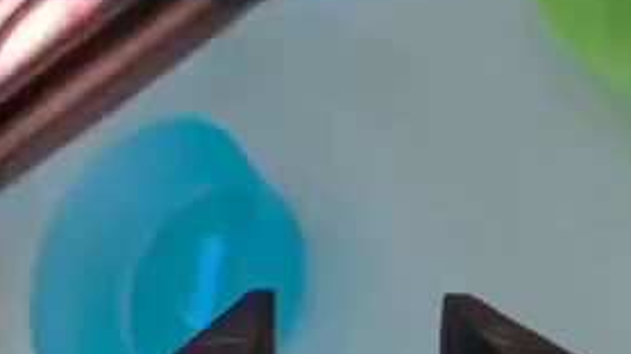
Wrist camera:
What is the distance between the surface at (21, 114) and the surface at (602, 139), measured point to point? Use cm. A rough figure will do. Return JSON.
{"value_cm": 33}
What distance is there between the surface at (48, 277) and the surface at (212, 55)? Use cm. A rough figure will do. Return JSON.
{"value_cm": 14}
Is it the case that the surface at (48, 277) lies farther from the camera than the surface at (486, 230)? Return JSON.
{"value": true}
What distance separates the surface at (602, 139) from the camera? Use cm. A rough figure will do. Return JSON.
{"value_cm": 26}
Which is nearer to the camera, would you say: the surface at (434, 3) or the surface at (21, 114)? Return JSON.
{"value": "surface at (434, 3)"}
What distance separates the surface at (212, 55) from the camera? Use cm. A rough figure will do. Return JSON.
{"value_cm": 38}
